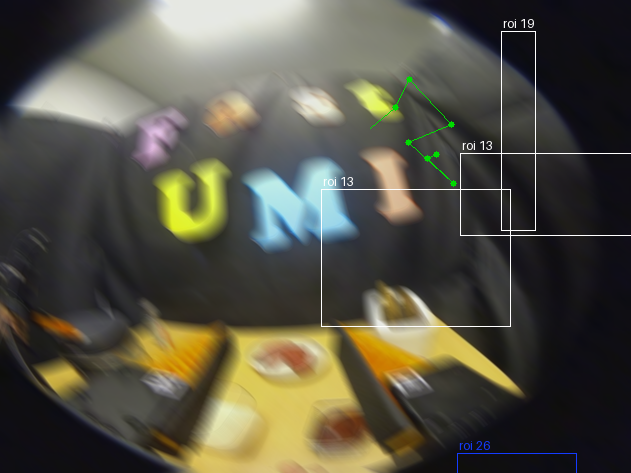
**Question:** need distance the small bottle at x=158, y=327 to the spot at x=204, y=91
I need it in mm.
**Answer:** 2292 mm

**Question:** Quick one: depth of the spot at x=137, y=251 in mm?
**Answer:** 710 mm

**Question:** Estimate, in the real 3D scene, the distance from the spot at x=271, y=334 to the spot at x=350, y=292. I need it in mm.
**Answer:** 334 mm

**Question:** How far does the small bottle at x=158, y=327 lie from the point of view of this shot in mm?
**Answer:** 486 mm

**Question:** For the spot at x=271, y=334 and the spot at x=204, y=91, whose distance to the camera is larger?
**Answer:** The spot at x=204, y=91

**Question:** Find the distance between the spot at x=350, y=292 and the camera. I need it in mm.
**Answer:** 753 mm

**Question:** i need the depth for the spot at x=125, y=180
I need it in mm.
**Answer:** 719 mm

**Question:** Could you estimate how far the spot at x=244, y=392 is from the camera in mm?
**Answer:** 328 mm

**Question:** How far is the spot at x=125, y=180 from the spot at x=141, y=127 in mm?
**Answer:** 404 mm

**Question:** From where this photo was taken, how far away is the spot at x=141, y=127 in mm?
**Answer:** 743 mm

